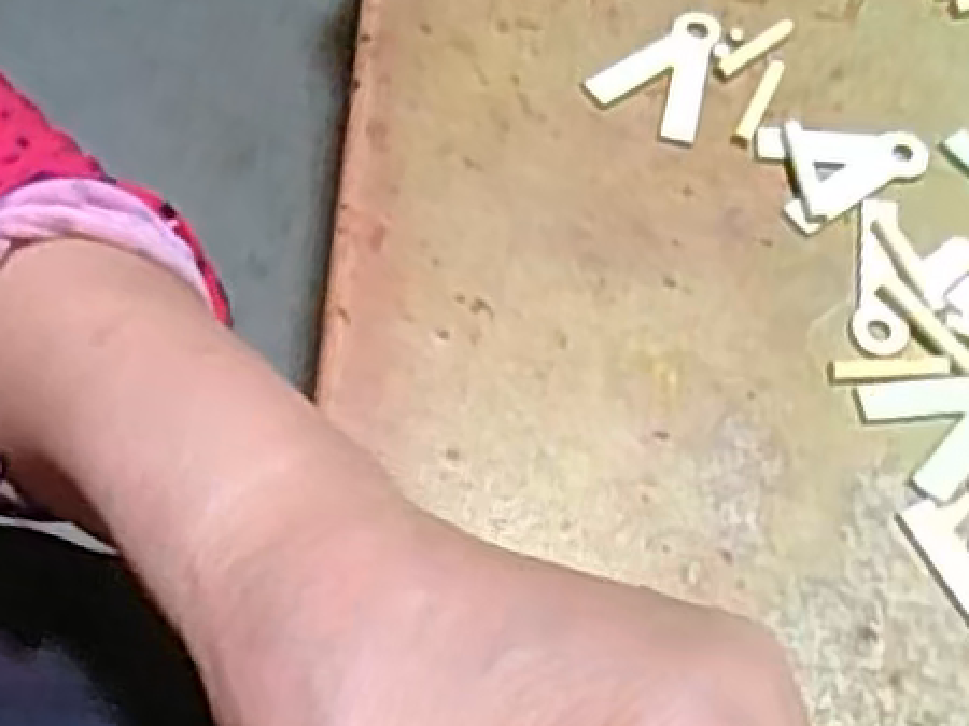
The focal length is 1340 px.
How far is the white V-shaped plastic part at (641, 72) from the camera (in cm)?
37.1
